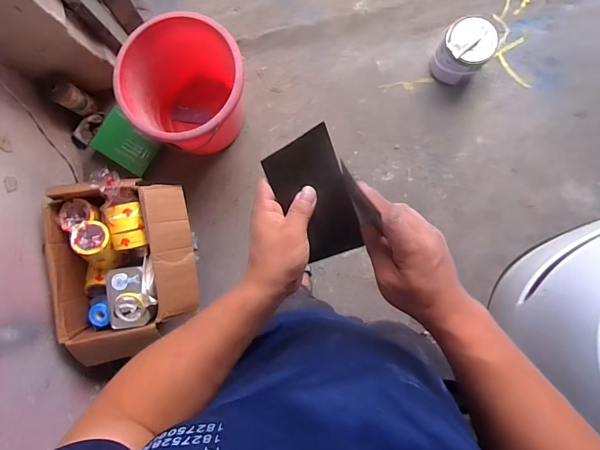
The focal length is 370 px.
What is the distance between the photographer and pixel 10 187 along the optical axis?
97.0cm

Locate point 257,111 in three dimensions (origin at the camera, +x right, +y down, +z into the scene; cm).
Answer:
(-16.7, -43.1, 139.8)

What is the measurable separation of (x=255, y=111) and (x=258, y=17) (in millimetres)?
378

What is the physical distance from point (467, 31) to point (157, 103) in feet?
3.464

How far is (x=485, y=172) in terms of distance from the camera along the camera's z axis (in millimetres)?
1439

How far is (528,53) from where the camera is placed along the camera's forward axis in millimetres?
1432

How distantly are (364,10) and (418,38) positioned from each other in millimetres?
227

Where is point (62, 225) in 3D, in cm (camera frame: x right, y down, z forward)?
(-70.6, 0.2, 103.6)

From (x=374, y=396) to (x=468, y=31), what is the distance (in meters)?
1.274

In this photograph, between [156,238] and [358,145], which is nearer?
[156,238]

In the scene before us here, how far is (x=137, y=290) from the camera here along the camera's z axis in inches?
41.84

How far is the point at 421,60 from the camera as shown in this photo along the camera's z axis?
4.604ft

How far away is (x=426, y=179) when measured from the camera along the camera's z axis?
1456 millimetres

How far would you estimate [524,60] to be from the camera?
56.25 inches

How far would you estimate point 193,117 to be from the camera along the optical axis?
1.455 m

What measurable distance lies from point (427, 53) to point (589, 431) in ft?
4.466

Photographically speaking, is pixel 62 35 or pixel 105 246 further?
pixel 62 35

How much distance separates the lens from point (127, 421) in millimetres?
323

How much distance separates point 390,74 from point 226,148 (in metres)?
0.666

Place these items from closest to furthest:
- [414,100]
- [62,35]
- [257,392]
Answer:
[257,392] → [62,35] → [414,100]

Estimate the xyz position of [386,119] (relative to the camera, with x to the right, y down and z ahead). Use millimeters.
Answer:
(318, -395, 1429)

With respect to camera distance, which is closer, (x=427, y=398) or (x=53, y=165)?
(x=427, y=398)

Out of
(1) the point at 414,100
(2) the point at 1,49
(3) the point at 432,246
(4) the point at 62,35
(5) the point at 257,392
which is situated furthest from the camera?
(1) the point at 414,100
